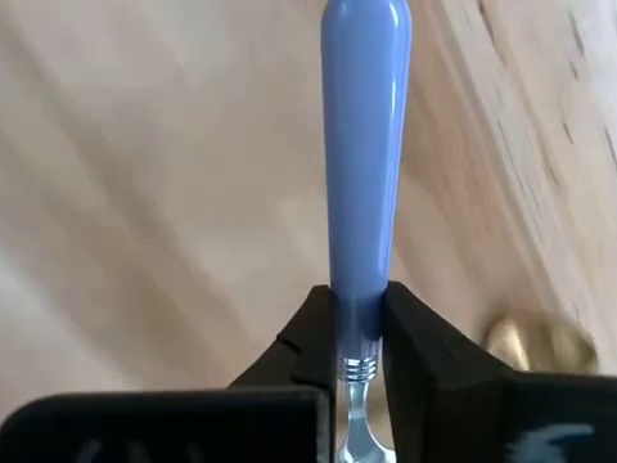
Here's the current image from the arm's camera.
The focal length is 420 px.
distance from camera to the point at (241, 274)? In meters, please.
around 0.165 meters
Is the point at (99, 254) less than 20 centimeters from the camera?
yes
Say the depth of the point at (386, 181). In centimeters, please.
around 8.0 centimeters
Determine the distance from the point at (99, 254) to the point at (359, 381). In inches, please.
around 4.3 inches
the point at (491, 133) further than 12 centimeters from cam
yes
